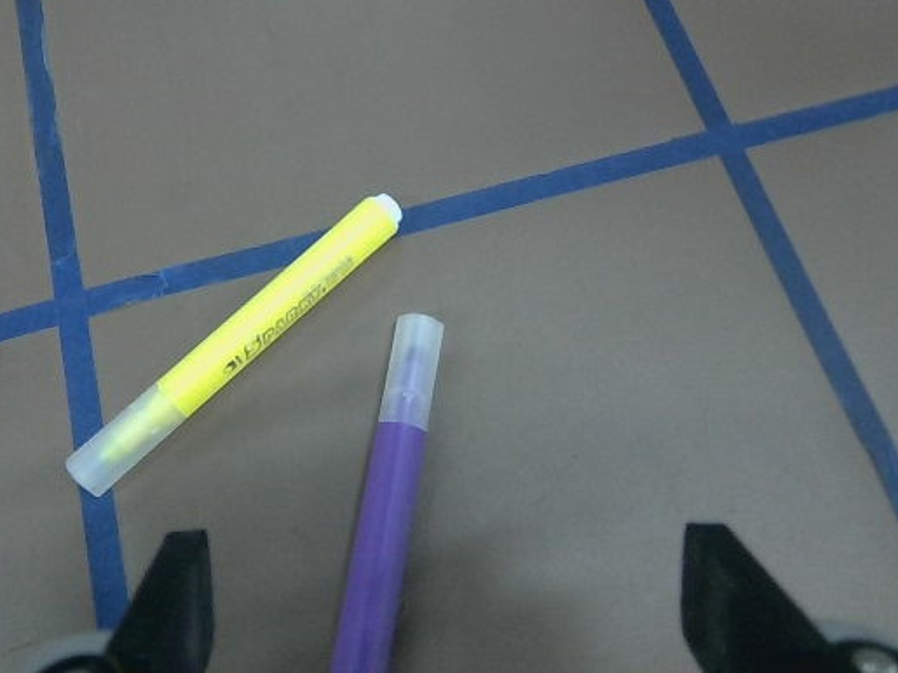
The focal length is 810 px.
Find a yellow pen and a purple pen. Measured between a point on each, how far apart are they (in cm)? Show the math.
Yellow pen: pixel (253, 328), depth ~ 25.3 cm
Purple pen: pixel (368, 612), depth ~ 22.6 cm
Difference in the image plane ~ 8.5 cm
Depth difference = 25.3 - 22.6 = 2.7 cm
Distance = sqrt(difference in the image plane**2 + depth difference**2) = sqrt(8.5**2 + 2.7**2) = 8.9 cm
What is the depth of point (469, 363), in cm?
25.9
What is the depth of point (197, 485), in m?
0.247
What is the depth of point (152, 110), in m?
0.298
